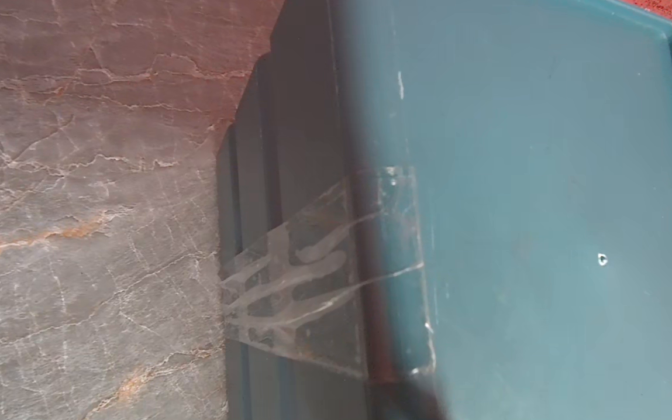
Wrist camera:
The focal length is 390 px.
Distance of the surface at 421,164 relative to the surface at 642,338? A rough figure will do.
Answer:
11 cm.
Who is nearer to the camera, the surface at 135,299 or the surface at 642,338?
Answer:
The surface at 642,338.
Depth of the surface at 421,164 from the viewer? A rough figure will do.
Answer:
11 cm.
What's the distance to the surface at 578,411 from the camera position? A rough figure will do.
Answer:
11 cm.
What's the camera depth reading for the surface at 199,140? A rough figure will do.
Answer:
31 cm.
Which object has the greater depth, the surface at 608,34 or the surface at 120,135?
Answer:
The surface at 120,135.
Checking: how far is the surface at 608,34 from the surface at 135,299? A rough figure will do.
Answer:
30 cm.
